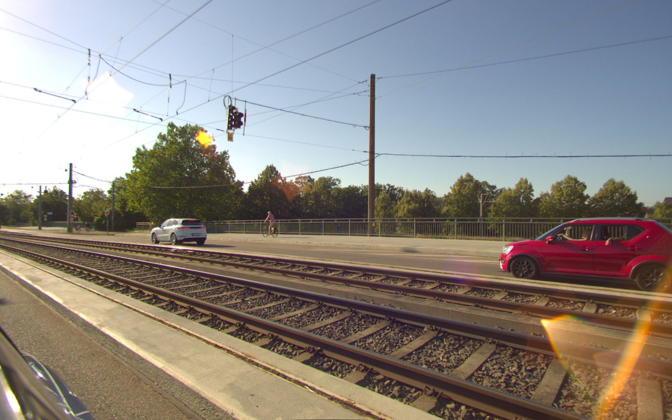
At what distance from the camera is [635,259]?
730 cm

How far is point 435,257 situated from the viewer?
14.6m

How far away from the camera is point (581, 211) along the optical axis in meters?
62.5

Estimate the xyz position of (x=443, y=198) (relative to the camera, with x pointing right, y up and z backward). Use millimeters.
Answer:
(20938, 1808, -64811)

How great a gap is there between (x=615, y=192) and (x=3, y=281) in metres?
82.3

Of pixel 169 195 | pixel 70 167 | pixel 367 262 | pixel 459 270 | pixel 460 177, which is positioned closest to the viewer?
pixel 459 270

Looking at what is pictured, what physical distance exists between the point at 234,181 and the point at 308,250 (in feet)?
170

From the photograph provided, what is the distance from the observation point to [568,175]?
6448cm

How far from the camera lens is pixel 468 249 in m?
15.4

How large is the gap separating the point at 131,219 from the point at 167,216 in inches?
1072

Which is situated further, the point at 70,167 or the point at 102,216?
the point at 102,216

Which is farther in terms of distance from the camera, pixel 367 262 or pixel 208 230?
pixel 208 230

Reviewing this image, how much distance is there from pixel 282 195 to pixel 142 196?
79.8ft

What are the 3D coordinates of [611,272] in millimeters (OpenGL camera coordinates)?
(6097, -1331, -7571)

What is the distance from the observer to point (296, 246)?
2102 centimetres

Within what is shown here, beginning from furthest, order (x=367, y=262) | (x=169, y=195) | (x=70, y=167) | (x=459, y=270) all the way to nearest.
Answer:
(x=70, y=167) > (x=169, y=195) > (x=367, y=262) > (x=459, y=270)

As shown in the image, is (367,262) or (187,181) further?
(187,181)

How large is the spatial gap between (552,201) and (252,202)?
55.9m

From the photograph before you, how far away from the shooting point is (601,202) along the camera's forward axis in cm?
6466

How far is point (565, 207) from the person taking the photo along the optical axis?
62.4m

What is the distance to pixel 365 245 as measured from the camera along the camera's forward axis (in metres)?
18.6

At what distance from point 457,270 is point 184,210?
3972cm

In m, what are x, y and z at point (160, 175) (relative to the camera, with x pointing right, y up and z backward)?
(-21.94, 4.11, -44.88)
